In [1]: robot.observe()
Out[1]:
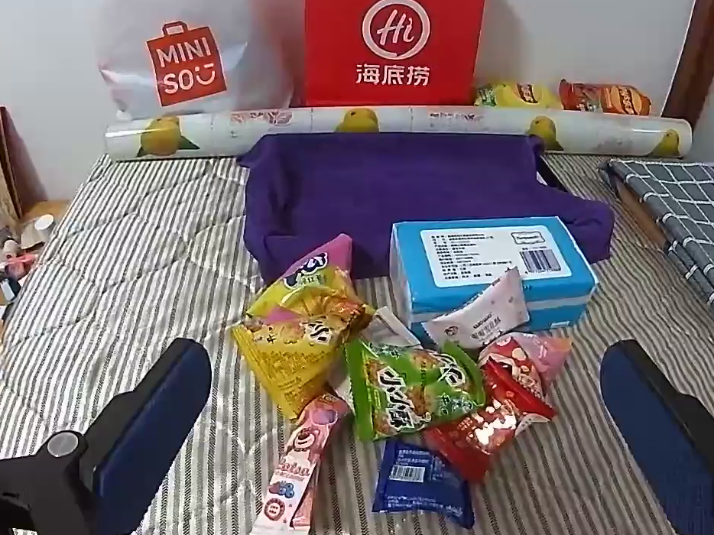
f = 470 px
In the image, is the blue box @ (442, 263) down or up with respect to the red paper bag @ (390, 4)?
down
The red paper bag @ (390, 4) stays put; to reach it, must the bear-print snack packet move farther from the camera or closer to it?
farther
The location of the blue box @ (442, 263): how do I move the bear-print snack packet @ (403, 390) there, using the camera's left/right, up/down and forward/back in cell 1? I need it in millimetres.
right: 28 / up: 63 / forward: 95
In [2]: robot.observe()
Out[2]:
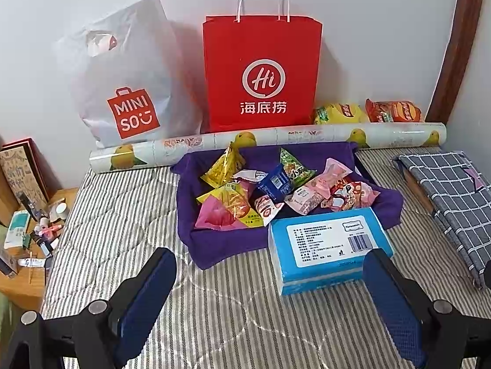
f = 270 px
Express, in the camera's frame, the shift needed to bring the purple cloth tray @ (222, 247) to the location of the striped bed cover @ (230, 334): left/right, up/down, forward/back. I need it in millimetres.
right: 19 / down: 92 / back: 78
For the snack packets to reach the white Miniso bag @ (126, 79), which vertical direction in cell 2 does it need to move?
up
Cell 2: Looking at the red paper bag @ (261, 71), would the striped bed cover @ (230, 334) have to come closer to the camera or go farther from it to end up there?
farther
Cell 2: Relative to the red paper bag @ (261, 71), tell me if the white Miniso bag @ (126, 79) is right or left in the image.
left
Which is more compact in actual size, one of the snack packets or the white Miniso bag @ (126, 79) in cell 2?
snack packets
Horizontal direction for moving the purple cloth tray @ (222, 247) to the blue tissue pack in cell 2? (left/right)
right
